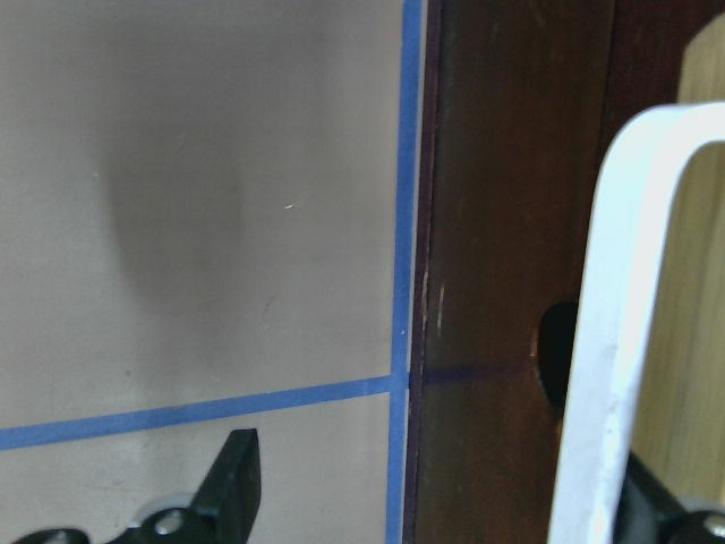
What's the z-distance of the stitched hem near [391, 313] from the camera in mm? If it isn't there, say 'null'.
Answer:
null
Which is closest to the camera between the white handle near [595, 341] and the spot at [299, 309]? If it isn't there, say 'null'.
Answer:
The white handle near [595, 341].
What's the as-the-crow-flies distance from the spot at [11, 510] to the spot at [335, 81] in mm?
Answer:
255mm.
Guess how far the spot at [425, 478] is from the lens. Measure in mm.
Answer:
295mm.
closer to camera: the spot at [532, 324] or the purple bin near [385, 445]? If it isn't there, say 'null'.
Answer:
null
